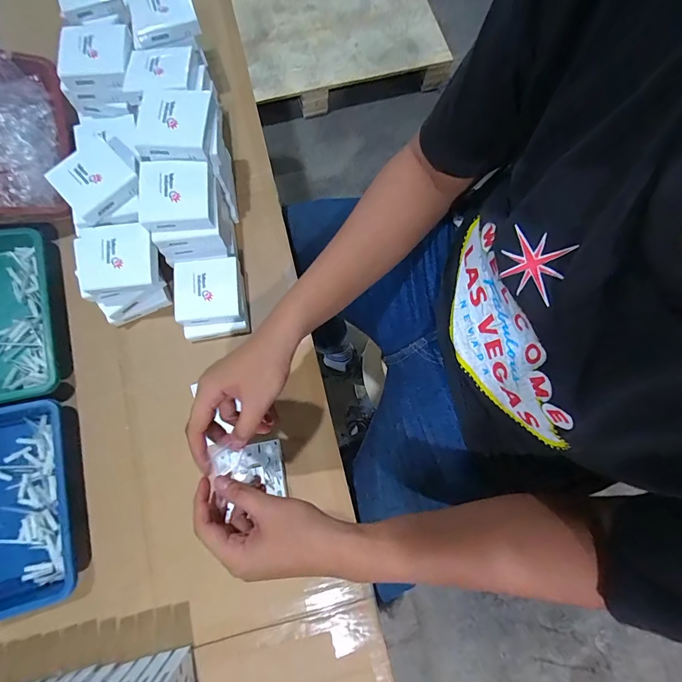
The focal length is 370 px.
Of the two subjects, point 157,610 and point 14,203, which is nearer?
point 157,610

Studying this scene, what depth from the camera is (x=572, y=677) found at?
3.565 ft

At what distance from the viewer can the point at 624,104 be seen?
0.212 metres

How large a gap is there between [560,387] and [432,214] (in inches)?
9.44

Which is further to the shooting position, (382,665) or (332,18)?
(332,18)

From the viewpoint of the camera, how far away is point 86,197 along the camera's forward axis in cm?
44.3

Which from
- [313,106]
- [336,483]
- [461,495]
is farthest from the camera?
[313,106]

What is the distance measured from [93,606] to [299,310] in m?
0.452

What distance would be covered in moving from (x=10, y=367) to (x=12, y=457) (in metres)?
0.117

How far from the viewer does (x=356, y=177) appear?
1.456 m

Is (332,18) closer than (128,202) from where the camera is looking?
No

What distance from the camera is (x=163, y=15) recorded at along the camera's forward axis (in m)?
0.487

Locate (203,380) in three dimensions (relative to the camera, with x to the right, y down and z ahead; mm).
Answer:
(-133, 39, 353)

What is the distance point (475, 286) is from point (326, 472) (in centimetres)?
30.3

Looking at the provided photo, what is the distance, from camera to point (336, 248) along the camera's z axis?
0.390 meters

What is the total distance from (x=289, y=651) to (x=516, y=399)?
0.412 m

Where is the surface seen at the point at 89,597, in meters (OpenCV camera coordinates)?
(-0.313, 0.319, 0.454)

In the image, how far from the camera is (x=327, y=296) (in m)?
0.385

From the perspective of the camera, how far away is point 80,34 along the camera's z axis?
460 mm

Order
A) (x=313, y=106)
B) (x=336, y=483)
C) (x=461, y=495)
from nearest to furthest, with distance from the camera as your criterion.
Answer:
1. (x=461, y=495)
2. (x=336, y=483)
3. (x=313, y=106)

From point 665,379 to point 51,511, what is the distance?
640 mm

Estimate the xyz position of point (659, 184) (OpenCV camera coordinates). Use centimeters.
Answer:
(17.9, -8.8, 20.5)

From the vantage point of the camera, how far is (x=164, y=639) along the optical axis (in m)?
0.444
